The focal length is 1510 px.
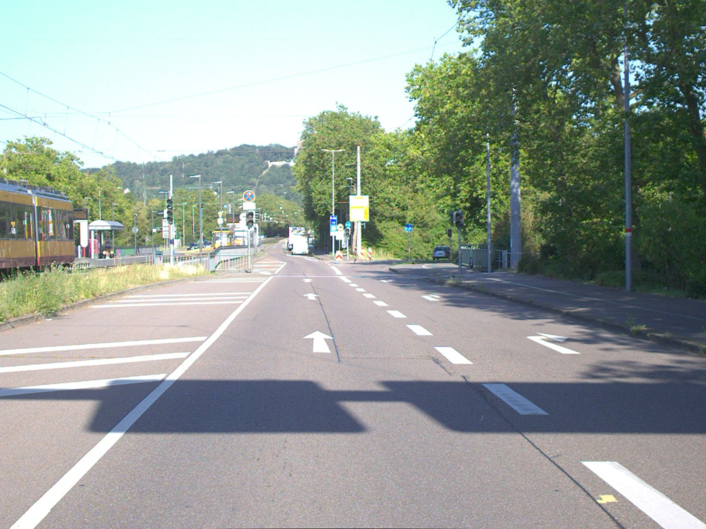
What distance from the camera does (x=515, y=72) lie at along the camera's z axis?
46.5 m

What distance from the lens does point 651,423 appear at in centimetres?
1314

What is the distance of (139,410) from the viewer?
13508mm

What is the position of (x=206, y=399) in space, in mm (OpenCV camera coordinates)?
(-1416, 1292, 14555)

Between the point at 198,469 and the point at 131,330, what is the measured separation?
15.8m

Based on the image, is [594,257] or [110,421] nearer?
[110,421]

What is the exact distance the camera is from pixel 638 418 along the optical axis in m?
13.6

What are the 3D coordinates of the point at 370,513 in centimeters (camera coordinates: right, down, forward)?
(10, 139, 847)

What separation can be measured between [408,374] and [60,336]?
7.87m

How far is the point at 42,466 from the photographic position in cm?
1000

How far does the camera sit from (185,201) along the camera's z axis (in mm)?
70119

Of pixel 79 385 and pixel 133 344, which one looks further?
pixel 133 344

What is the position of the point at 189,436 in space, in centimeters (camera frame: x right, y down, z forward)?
(-127, 134, 1180)

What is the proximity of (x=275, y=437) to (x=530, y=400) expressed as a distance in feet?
13.2

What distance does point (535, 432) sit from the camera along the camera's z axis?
484 inches

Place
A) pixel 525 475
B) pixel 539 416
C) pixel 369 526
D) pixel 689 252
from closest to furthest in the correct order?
1. pixel 369 526
2. pixel 525 475
3. pixel 539 416
4. pixel 689 252

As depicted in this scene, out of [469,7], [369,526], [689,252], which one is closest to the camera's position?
[369,526]

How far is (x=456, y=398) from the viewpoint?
14997 mm

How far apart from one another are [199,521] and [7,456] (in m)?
2.79

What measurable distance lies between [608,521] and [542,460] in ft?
8.28

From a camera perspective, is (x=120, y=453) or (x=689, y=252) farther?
(x=689, y=252)

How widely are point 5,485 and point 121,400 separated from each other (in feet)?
16.9

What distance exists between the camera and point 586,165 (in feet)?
180
